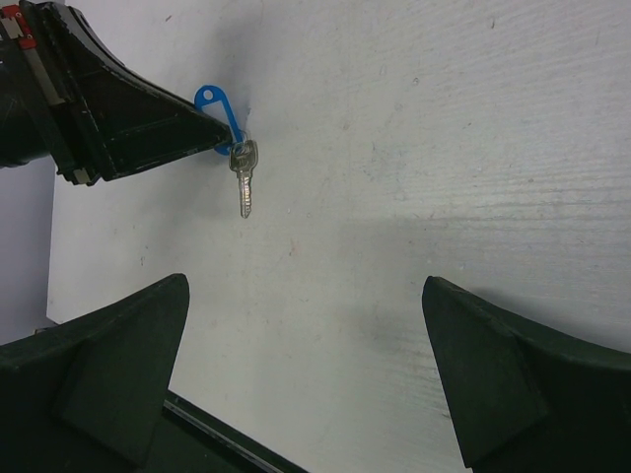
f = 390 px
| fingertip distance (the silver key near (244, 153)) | 6.0 inches |
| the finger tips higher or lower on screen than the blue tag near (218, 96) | lower |
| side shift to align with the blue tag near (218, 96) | 2.5 inches to the left |
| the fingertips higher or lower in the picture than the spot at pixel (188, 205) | lower |
